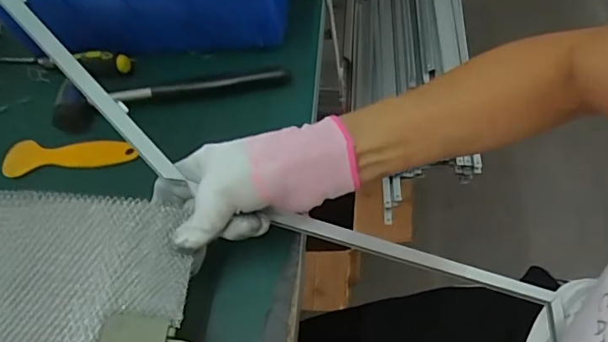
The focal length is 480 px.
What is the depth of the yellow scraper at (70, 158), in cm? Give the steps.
Edge pixels: (1, 164), (133, 148)
Physical size ~ 12.5 cm
Size in pixels = sqrt((133 - 1)**2 + (164 - 148)**2) = 133 px
Distance from the camera = focal length * physical size / size in pixels = 480 * 12.5 / 133 = 45.1 cm
